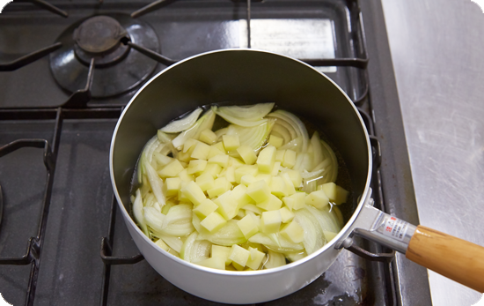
* **the burner cap at [99, 34] camera distance:** 548 mm.
* **true distance the burner cap at [99, 34] to the stove burner at [104, 54]:** 22 mm.
* **point-to-point distance the onion slice at [182, 123]–the surface at [189, 226]:** 112 mm.
* **the onion slice at [182, 123] distance from lens:** 535 mm.
* **dist the diced potato at [213, 263] to the sliced onion at [247, 111]:** 164 mm.
